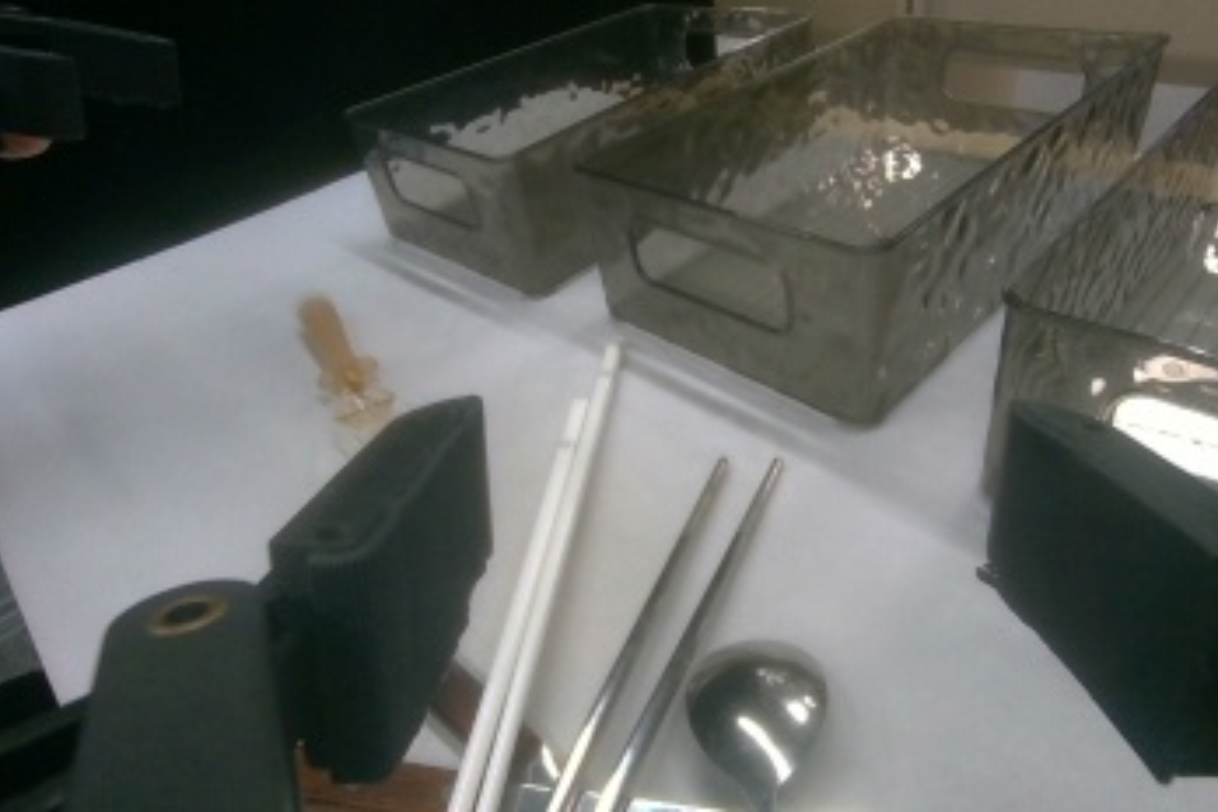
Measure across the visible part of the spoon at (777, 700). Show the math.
Actual size ≈ 3.6 cm
Opposite edges: (712, 759), (814, 668)
Size in pixels = sqrt((814 - 712)^2 + (759 - 668)^2) = 137 px
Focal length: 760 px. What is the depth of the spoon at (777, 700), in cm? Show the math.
Distance from the camera = focal length * actual size / size in pixels = 760 * 3.6 / 137 = 20.0 cm
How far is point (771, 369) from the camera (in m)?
0.30
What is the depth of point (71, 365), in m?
0.40
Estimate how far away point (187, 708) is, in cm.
5.2
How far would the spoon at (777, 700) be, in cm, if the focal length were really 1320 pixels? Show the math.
Distance from the camera = focal length * actual size / size in pixels = 1320 * 3.6 / 137 = 34.7 cm
